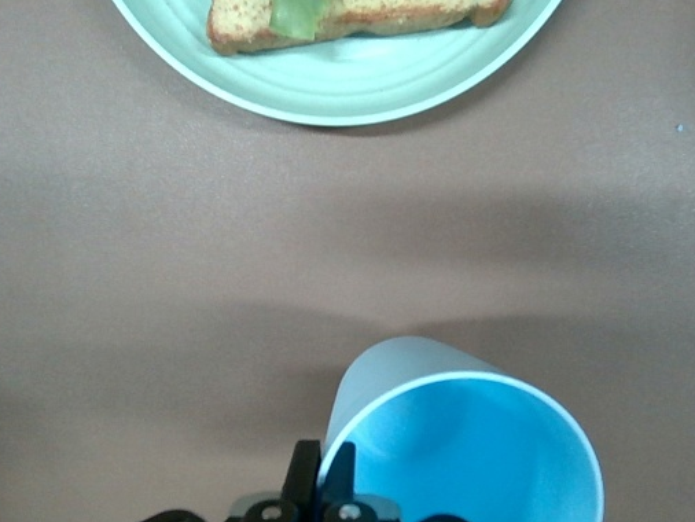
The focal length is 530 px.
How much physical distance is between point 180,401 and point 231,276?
68 mm

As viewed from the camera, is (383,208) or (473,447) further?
(383,208)

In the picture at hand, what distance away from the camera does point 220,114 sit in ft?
0.773

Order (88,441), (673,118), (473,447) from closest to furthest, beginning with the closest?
(473,447)
(673,118)
(88,441)

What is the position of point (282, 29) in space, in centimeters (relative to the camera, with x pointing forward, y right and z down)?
(19.5, -2.3, -8.3)

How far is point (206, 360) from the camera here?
25.2 centimetres

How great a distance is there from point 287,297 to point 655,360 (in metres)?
0.173

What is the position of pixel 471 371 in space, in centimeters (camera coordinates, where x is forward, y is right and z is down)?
(13.4, 3.2, 2.8)

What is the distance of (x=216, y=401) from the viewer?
25.4cm

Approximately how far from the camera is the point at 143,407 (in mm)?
257

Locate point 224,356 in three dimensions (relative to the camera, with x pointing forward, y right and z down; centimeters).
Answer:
(25.1, -5.8, 4.5)

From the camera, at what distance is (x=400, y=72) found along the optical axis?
22.2 centimetres

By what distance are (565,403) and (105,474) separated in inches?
9.03

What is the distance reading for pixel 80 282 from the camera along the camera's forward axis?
250mm

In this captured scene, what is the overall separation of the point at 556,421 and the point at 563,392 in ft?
0.372

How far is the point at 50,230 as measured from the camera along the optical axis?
0.810 ft

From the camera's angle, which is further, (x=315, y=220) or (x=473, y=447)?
(x=315, y=220)

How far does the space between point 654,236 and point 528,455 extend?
0.124 meters

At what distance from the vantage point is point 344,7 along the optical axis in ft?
0.666

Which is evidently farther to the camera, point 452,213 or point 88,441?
point 88,441

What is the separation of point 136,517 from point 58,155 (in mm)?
181

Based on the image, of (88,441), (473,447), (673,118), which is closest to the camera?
(473,447)

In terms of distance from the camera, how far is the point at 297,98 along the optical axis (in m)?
0.219
